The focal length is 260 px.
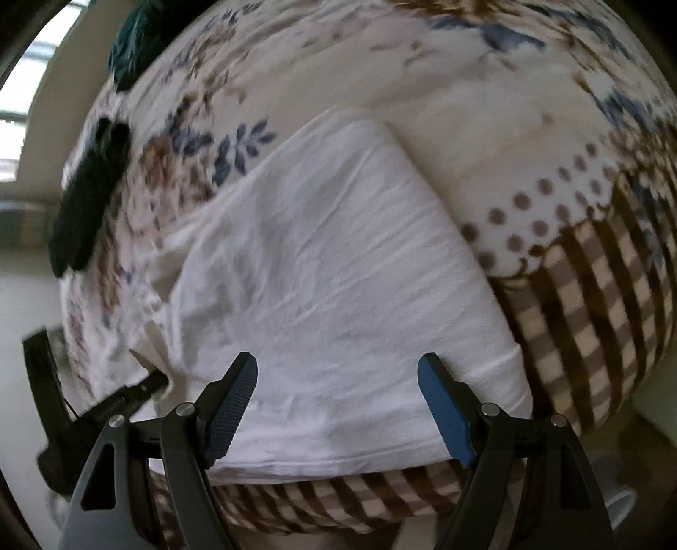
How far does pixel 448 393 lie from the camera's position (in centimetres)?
8.3

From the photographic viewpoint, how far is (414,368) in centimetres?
11.6

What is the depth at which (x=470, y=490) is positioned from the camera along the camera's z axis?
1.58 inches

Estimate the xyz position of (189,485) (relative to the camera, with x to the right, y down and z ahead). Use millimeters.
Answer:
(-33, 44, 39)

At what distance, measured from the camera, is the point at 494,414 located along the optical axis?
64 mm

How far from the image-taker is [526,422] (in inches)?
2.33

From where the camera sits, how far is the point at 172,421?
0.199 feet

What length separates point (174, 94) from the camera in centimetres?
29.1

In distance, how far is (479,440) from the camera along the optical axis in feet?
0.196

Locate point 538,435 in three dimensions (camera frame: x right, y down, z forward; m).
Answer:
(0.062, 0.045, 0.053)

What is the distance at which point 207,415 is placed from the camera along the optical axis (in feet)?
0.223

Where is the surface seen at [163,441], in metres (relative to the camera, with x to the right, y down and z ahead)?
(-0.048, 0.042, 0.051)
